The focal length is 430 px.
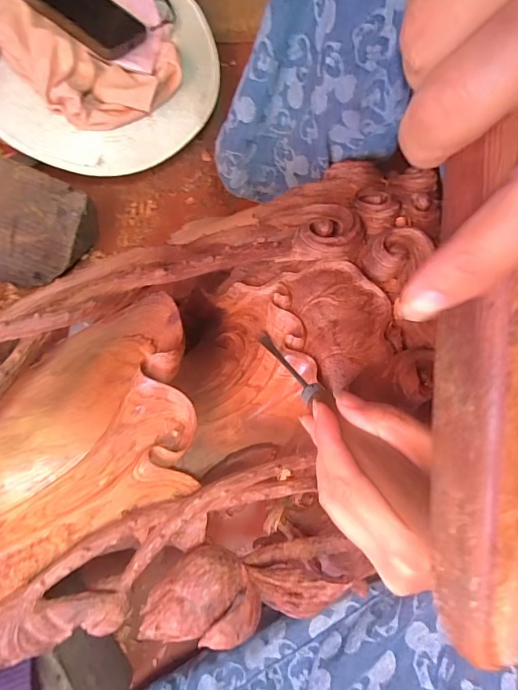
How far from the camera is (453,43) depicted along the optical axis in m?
0.110

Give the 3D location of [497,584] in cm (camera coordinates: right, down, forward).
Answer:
(7.2, 7.3, 13.8)

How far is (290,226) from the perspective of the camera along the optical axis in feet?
1.116

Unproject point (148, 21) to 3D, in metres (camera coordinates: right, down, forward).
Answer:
(-0.137, -0.399, 0.528)

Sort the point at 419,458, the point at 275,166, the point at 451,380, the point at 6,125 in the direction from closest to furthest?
the point at 451,380
the point at 419,458
the point at 275,166
the point at 6,125

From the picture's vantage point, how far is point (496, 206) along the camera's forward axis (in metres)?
0.111

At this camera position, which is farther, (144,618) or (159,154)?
(159,154)

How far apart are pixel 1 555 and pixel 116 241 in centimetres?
42.1

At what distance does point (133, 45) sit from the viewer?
50.6 centimetres

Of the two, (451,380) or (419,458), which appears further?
(419,458)

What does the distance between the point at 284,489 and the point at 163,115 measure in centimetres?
46.9

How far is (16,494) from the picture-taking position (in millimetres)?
235

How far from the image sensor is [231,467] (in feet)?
1.029

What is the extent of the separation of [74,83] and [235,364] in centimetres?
39.3

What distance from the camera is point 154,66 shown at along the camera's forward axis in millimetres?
511

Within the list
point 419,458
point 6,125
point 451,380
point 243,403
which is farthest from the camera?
point 6,125

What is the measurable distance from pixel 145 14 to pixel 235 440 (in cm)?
53.6

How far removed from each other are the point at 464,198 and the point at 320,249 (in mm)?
189

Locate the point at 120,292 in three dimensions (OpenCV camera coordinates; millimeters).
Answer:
(-91, -34, 275)

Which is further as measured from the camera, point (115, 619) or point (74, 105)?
point (74, 105)

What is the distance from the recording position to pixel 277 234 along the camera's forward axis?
340mm

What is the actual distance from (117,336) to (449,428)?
0.758 ft

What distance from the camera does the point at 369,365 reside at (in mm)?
301
